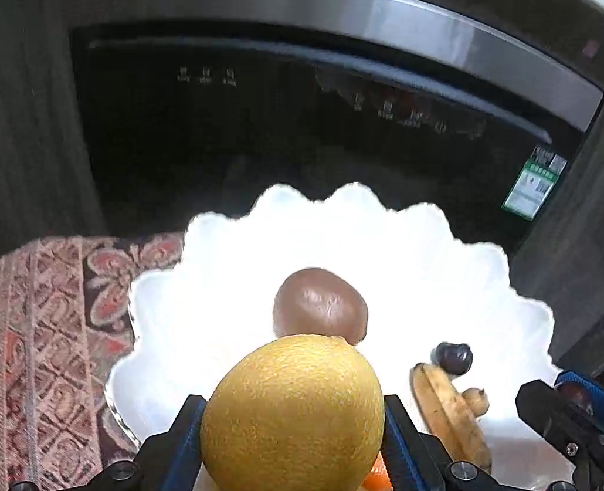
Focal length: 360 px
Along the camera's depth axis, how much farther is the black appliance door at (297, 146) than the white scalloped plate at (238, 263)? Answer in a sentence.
Subtracting the depth of the white scalloped plate at (238, 263) from that of the black appliance door at (297, 146) gives 14.0cm.

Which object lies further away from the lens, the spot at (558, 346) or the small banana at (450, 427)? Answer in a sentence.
As for the spot at (558, 346) and the small banana at (450, 427), the farther away is the spot at (558, 346).

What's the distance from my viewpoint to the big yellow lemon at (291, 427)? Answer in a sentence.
From the lens, the big yellow lemon at (291, 427) is about 8.0cm away.

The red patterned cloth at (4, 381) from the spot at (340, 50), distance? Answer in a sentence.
Measured in 3D, the distance from the red patterned cloth at (4, 381) to the spot at (340, 50) is 40.1cm.

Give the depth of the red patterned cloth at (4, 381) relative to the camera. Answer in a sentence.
Seen from the camera, the red patterned cloth at (4, 381) lies at a depth of 18.8cm.

